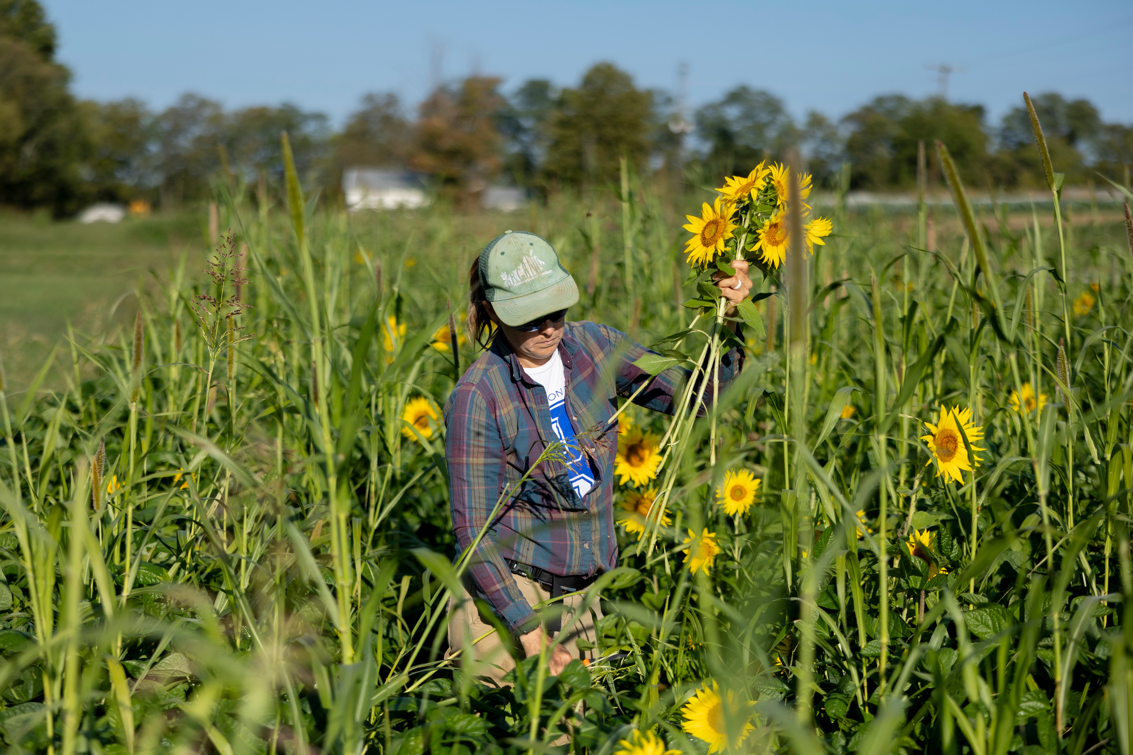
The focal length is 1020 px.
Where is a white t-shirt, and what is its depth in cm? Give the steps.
Position in the image: (563, 421)
Endpoints: (547, 360), (585, 496)
Span in the image = √((585 − 547)² + (496 − 360)²) = 141 px
Physical span ≈ 28.4 cm
Depth = focal length × physical span / span in the image = 1020 × 28.4 / 141 = 205.4 cm
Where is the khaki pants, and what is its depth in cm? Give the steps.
Position in the image: (492, 642)
Endpoints: (449, 637), (601, 617)
Span in the image = √((601 − 449)² + (637 − 617)²) = 153 px
Physical span ≈ 30.3 cm
Depth = focal length × physical span / span in the image = 1020 × 30.3 / 153 = 202.0 cm
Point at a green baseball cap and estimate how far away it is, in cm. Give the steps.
Position in the image: (525, 277)
Endpoints: (486, 246), (565, 308)
Span in the image = √((565 − 486)² + (308 − 246)²) = 100 px
Physical span ≈ 18.9 cm
Depth = focal length × physical span / span in the image = 1020 × 18.9 / 100 = 192.8 cm
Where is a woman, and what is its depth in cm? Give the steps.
Position in the image: (519, 428)
Endpoints: (499, 679), (550, 245)
Span in the image = √((550 − 499)² + (679 − 245)²) = 437 px
Physical span ≈ 85.7 cm
Depth = focal length × physical span / span in the image = 1020 × 85.7 / 437 = 200.0 cm
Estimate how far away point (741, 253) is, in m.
1.803
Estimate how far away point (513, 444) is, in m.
2.003
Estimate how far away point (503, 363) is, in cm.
200.4
